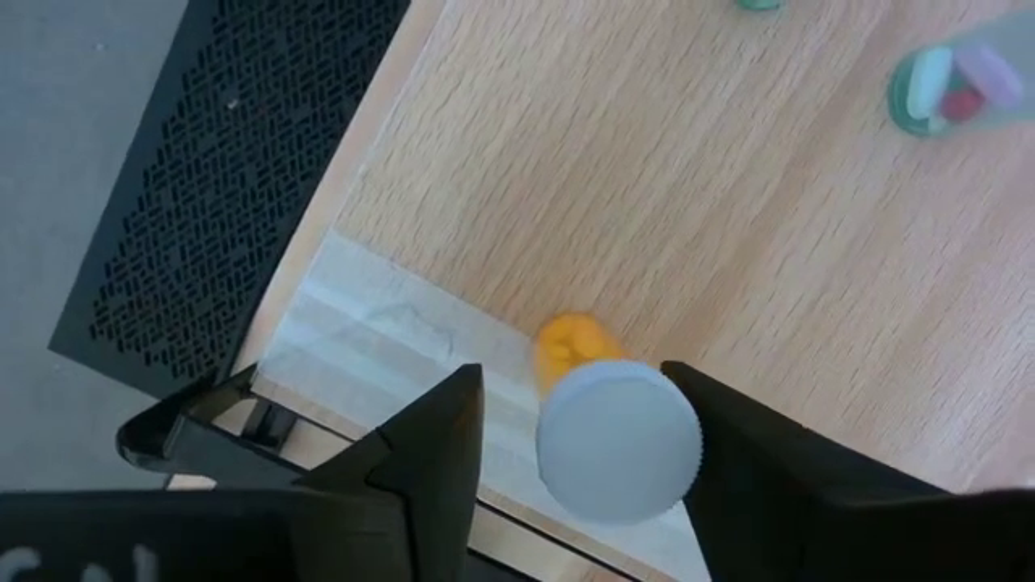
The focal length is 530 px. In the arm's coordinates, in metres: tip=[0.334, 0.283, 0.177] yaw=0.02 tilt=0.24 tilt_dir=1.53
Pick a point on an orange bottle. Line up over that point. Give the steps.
Orange bottle: pixel (602, 424)
Where the gripper would land: (571, 387)
Gap right in the picture ~ 0.001 m
Gap up in the picture ~ 0.004 m
Picture right, in the arm's axes = (cos(yaw), sin(yaw)) = (cos(0.02), sin(0.02)) = (1.000, 0.020)
Picture up, in the arm's axes = (-sin(yaw), cos(yaw)) = (-0.020, 1.000)
Move = gap right * picture right + gap up * picture up = 0.001 * (1.000, 0.020) + 0.004 * (-0.020, 1.000) = (0.001, 0.004) m
Target = tip + move = (0.334, 0.283) + (0.001, 0.004) = (0.335, 0.287) m
Length of the move = sqrt(0.001**2 + 0.004**2) = 0.004 m
Already lined up (within 0.02 m)? 0.004 < 0.02, so yes
